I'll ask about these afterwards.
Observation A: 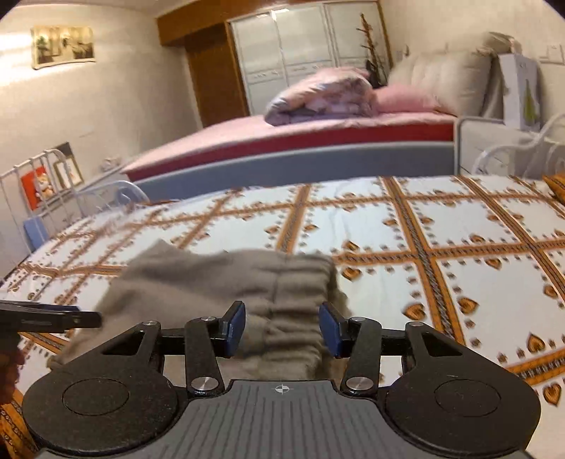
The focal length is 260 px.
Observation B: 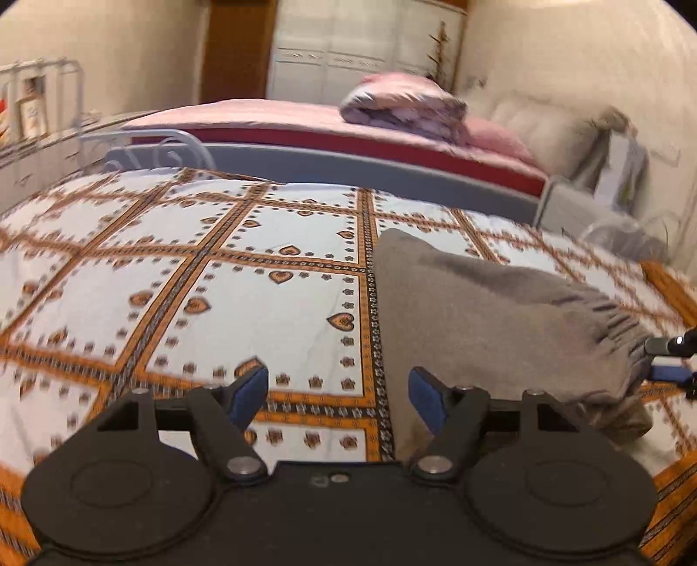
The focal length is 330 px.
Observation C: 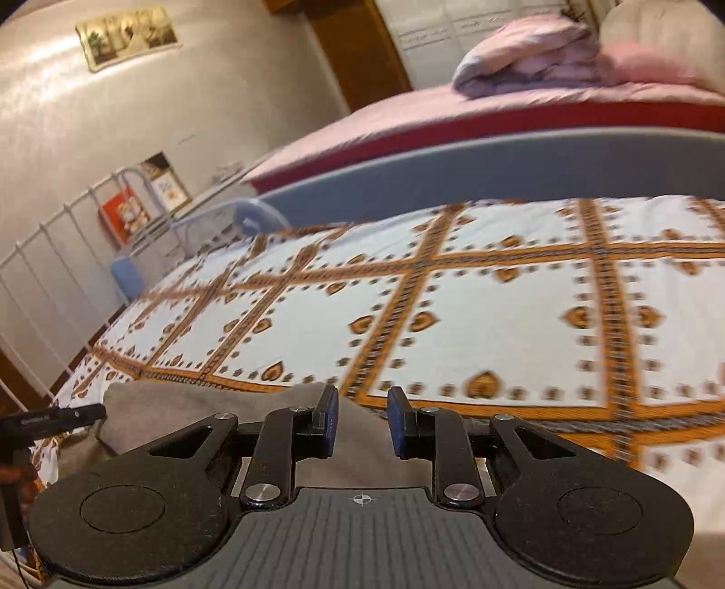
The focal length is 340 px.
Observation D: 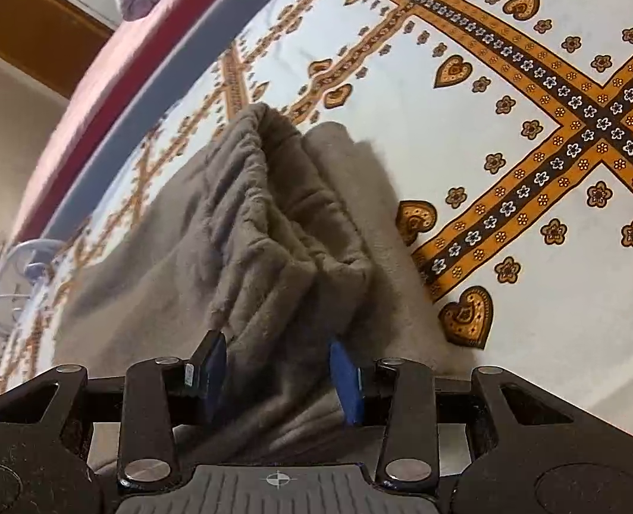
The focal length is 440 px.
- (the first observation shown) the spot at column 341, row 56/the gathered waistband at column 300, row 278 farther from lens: The spot at column 341, row 56
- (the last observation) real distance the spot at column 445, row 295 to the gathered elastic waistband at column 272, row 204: 3.2 inches
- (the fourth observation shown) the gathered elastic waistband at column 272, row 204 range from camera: 6.8 inches
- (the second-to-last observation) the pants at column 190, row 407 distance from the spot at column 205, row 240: 79.9 inches
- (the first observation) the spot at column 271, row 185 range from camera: 47.0 inches
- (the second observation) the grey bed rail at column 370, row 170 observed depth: 44.1 inches
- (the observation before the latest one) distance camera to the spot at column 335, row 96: 147.9 inches
